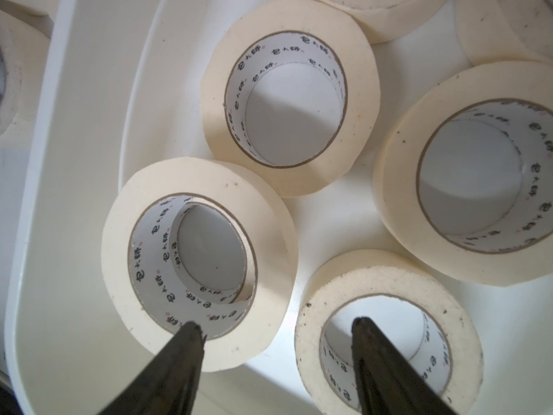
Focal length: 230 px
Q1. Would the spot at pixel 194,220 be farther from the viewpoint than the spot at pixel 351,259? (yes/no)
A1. yes

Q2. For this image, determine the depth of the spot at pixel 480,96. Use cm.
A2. 13.3 cm

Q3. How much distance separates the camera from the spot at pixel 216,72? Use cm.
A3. 15.6 cm

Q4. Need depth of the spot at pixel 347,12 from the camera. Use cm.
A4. 14.1 cm

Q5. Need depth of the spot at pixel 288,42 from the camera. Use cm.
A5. 15.4 cm

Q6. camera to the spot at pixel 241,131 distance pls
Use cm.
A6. 17.7 cm

